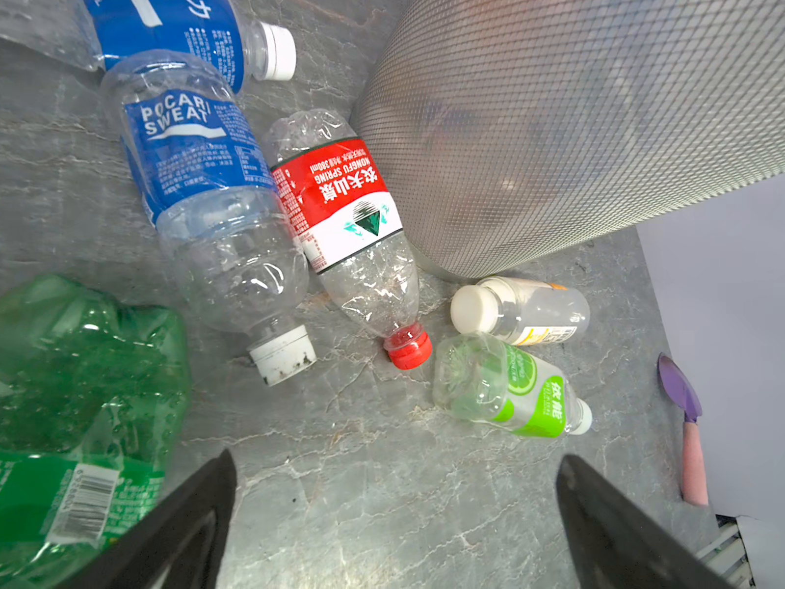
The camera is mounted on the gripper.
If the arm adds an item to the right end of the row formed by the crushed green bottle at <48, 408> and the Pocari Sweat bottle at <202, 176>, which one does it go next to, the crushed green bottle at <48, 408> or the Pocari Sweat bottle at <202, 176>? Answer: The Pocari Sweat bottle
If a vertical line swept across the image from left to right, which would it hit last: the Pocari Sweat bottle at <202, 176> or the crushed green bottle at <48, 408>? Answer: The Pocari Sweat bottle
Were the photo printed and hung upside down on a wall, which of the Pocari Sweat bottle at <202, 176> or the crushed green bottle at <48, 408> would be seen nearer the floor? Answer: The Pocari Sweat bottle
